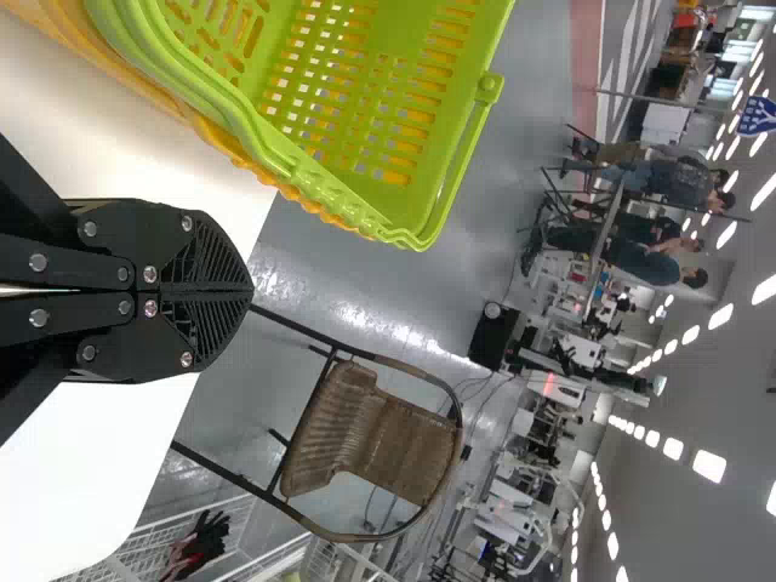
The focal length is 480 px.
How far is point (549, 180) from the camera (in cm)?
470.5
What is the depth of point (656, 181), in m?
4.962
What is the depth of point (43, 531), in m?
0.405
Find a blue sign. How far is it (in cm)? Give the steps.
Pixel: (758, 115)
Edges: (756, 97), (756, 133)
Size in pixels = 133 - 97 = 36 px
Actual size ~ 37.8 cm
Distance = focal length * actual size / size in pixels = 480 * 37.8 / 36 = 504.0 cm
